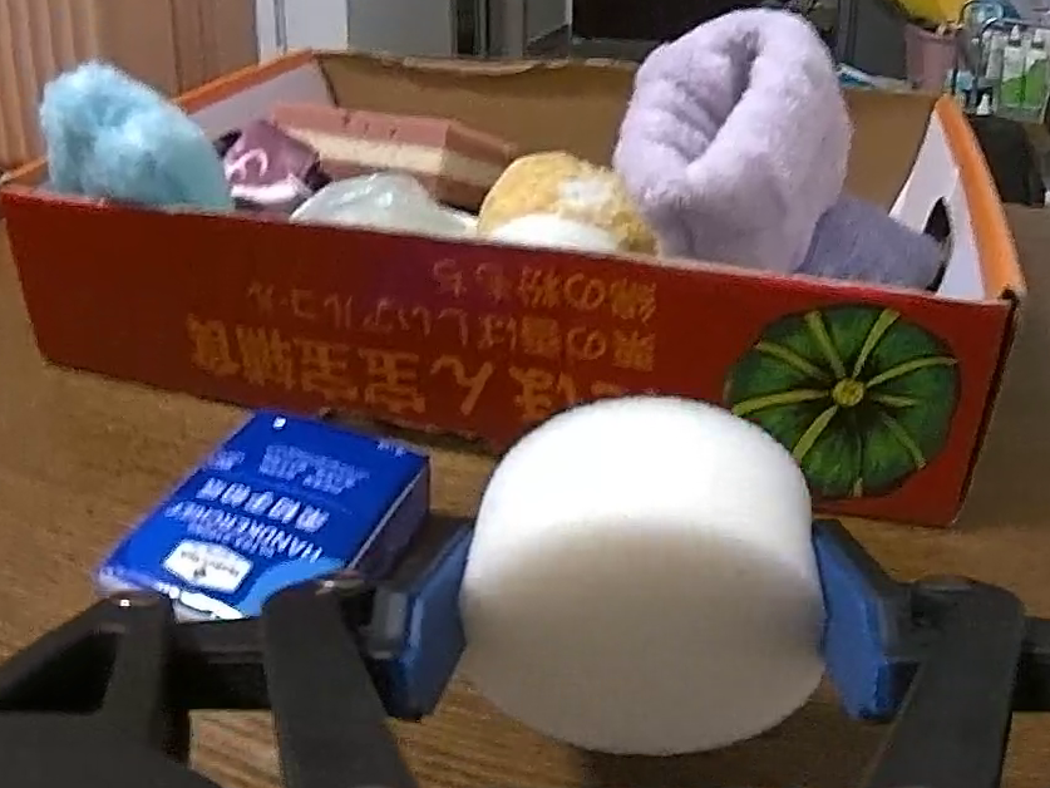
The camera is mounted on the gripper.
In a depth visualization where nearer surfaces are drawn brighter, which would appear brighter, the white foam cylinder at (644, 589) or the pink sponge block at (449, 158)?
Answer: the white foam cylinder
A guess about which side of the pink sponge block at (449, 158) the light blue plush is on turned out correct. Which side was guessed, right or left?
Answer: left
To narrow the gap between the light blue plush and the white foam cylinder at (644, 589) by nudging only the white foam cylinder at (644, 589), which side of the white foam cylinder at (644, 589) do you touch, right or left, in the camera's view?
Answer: right
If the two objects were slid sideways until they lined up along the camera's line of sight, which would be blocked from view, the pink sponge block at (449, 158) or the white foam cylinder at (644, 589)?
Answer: the pink sponge block
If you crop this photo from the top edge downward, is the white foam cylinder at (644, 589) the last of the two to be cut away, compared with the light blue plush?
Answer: yes
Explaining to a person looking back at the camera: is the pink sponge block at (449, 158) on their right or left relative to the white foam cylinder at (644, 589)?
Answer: right
